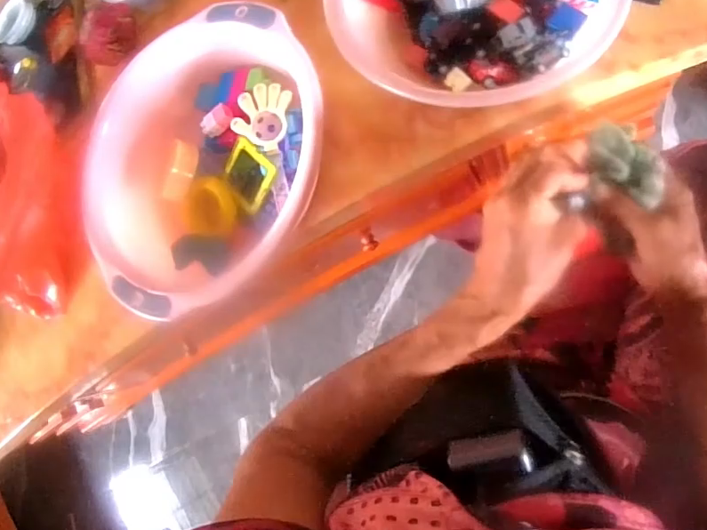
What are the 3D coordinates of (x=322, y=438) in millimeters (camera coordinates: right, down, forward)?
(-25, 116, 362)

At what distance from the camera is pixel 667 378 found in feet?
1.24

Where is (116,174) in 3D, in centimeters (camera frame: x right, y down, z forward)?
(-27.0, -10.5, 56.8)

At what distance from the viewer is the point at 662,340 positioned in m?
0.38

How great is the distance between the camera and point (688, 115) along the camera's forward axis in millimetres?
966

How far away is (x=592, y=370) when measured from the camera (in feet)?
1.41

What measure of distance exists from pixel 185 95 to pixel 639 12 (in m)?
0.50

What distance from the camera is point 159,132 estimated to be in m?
0.58

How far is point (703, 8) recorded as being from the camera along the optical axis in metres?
0.46

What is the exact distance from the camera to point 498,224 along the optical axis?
0.35 meters

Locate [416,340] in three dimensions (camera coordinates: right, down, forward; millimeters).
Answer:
(43, 52, 375)

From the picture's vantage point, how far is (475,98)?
0.44 m

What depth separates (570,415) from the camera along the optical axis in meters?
0.36
